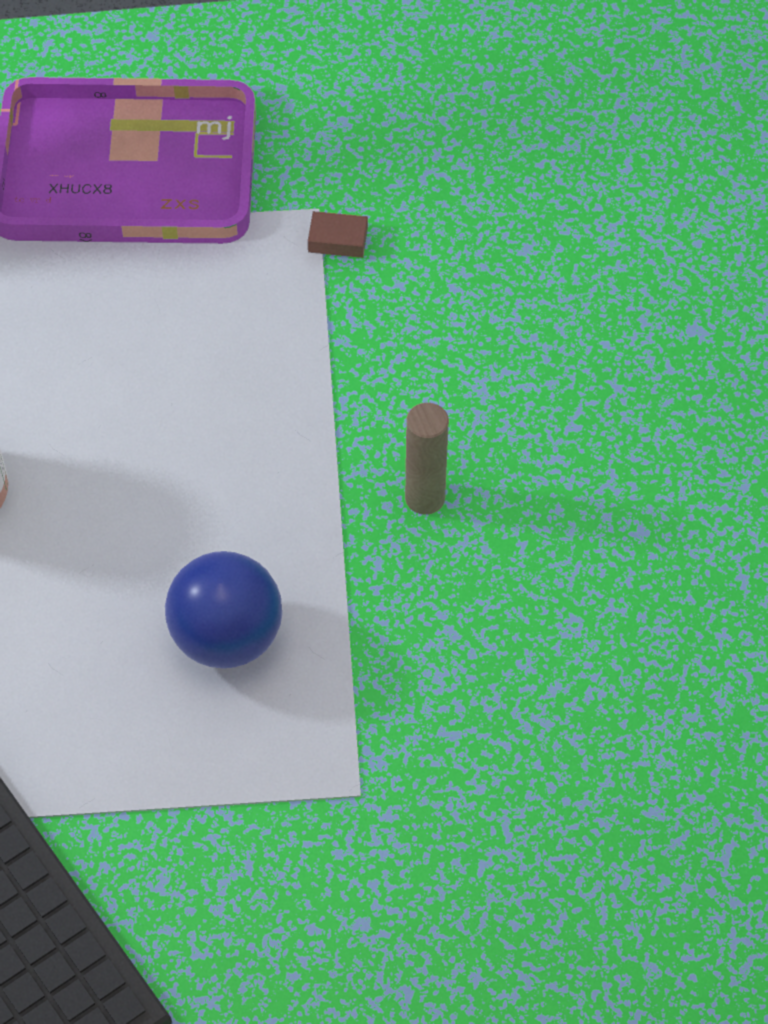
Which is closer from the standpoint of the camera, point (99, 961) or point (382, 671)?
point (99, 961)

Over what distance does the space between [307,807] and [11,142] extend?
51.8cm

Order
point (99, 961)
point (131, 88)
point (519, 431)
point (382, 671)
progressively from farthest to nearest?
point (131, 88) → point (519, 431) → point (382, 671) → point (99, 961)

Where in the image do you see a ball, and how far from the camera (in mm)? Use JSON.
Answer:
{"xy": [223, 609], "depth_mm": 1259}

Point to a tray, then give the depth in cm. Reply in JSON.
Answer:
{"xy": [126, 160], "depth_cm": 150.1}

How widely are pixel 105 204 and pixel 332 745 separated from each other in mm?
415

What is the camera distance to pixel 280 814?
1.27m

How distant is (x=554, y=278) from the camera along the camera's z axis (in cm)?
145.8

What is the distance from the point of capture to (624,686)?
1.31 metres

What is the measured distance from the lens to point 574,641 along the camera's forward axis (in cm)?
132.2

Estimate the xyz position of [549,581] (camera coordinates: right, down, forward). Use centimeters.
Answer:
(9.8, 4.1, 134.3)

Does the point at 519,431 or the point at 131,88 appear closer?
the point at 519,431

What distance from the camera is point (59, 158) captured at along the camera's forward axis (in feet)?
4.93

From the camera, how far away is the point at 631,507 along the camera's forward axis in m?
1.37

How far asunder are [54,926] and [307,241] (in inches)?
18.90

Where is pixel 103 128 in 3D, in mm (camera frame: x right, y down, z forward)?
(-187, -255, 1516)

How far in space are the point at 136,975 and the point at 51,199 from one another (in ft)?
1.76

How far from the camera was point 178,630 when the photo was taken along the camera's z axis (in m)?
1.27

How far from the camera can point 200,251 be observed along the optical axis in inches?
57.73
